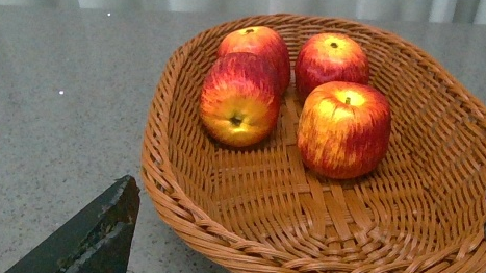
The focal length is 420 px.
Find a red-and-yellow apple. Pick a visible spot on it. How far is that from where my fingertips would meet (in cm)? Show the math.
Where the fingertips would meet: at (304, 182), depth ≈ 10.2 cm
Red-and-yellow apple: at (343, 132), depth ≈ 27.8 cm
Ahead = object depth - fingertip depth = 27.8 - 10.2 = 17.6 cm
Right of the fingertips ≈ 4.2 cm
Down from the fingertips ≈ 0.4 cm
Distance = √(ahead² + right² + down²) = √(17.6² + 4.2² + 0.4²) = 18.1 cm
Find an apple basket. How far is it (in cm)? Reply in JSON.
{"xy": [341, 252], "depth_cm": 25.4}
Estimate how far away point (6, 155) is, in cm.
34.3
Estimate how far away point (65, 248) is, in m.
0.07
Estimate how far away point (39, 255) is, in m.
0.07
